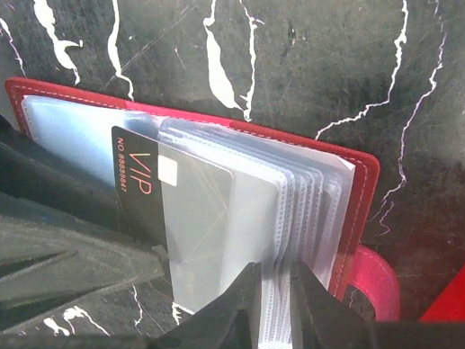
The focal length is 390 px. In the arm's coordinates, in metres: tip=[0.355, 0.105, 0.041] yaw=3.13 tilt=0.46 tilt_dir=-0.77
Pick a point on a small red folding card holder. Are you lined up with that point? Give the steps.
Small red folding card holder: at (23, 87)
Spot straight below the gripper: (262, 261)
Gap right in the image ≈ -0.118 m
Gap up in the image ≈ 0.053 m
Image right, in the arm's axes = (cos(yaw), sin(yaw)) = (cos(3.13), sin(3.13)) = (-1.000, 0.012)
Image up, in the arm's axes = (-sin(yaw), cos(yaw)) = (-0.012, -1.000)
Move = gap right · image right + gap up · image up = -0.118 · (-1.000, 0.012) + 0.053 · (-0.012, -1.000) = (0.117, -0.054) m
Target = tip + move = (0.355, 0.105) + (0.117, -0.054) = (0.472, 0.051) m
Length of the move = √(0.117² + (-0.054)²) = 0.129 m
Lined up (within 0.02 m)? 0.129 ≥ 0.02, so no
